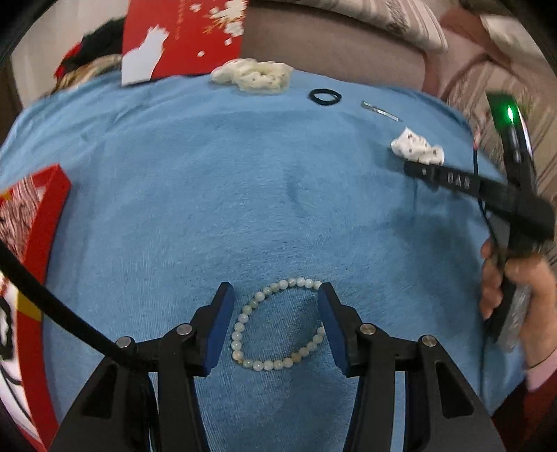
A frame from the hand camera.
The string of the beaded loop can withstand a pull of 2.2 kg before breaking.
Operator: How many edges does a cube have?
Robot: Twelve edges
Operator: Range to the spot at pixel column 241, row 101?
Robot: 0.241 metres
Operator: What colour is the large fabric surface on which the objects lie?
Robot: Blue
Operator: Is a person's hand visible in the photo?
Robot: Yes, a hand is visible at the right side.
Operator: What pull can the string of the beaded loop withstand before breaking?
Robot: 2.2 kg
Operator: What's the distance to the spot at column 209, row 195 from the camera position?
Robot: 0.158 metres
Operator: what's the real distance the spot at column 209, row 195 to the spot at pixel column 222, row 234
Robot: 0.037 metres
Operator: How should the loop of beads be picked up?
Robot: Gently, pinching one side
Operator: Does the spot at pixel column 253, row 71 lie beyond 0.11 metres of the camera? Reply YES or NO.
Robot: YES
